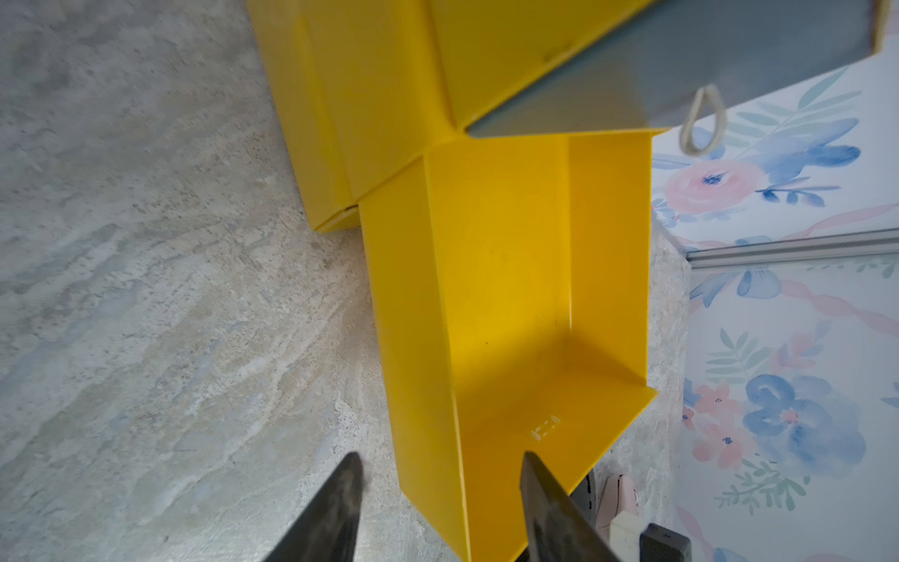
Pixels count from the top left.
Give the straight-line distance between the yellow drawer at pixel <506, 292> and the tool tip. 0.139 metres
